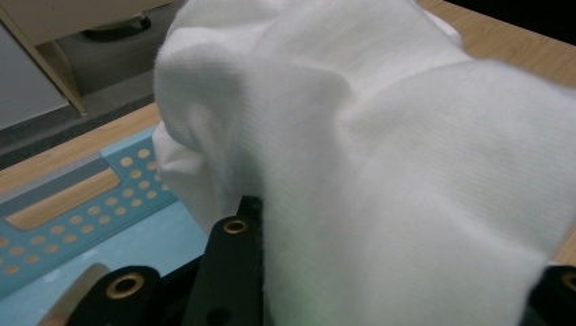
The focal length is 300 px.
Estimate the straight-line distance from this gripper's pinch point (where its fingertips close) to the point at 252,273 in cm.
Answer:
6.0

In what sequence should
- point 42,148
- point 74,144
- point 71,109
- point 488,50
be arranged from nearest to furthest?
point 74,144, point 488,50, point 42,148, point 71,109

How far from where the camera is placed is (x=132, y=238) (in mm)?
278

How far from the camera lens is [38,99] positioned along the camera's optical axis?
4.118ft

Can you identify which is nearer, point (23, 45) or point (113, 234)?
point (113, 234)

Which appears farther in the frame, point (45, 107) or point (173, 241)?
point (45, 107)

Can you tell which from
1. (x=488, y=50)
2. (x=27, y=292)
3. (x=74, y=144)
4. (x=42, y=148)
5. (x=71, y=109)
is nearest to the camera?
(x=27, y=292)

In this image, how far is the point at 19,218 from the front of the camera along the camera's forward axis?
0.266 m

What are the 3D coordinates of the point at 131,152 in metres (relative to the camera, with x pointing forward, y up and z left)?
(0.244, 0.009, 0.130)

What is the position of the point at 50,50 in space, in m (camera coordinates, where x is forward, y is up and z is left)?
(1.355, 0.521, 1.099)

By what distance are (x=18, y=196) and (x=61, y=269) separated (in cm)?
8.6

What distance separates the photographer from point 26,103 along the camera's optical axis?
49.03 inches

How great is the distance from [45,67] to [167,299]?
151.7 cm

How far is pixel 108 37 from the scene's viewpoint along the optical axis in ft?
5.666

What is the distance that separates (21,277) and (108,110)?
129.9 cm

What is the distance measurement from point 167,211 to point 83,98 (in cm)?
145.2

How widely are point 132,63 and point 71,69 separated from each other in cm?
31.8

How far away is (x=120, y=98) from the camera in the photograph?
140.0 centimetres

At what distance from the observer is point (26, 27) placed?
1121mm

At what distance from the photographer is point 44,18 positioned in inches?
44.98

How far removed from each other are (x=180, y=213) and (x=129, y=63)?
1.589 meters

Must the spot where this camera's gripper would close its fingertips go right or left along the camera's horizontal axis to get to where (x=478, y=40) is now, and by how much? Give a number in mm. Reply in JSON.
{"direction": "right", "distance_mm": 283}

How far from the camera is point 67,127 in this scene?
129.9cm

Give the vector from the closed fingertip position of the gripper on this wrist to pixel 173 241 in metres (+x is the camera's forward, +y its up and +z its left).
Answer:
(0.162, -0.066, 0.117)

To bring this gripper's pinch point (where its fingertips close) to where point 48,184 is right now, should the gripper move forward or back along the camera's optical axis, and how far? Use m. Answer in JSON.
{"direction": "forward", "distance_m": 0.110}

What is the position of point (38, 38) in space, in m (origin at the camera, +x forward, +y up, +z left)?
(1.172, 0.499, 0.999)

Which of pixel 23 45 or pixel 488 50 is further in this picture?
pixel 23 45
